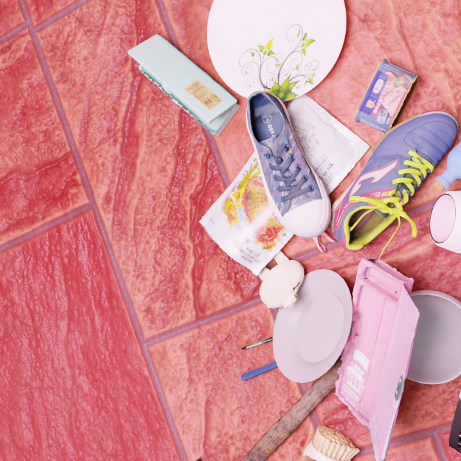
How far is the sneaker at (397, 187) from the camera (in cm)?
84.0
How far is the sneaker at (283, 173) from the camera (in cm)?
86.1
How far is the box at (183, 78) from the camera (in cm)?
94.6
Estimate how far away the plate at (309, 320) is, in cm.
88.7
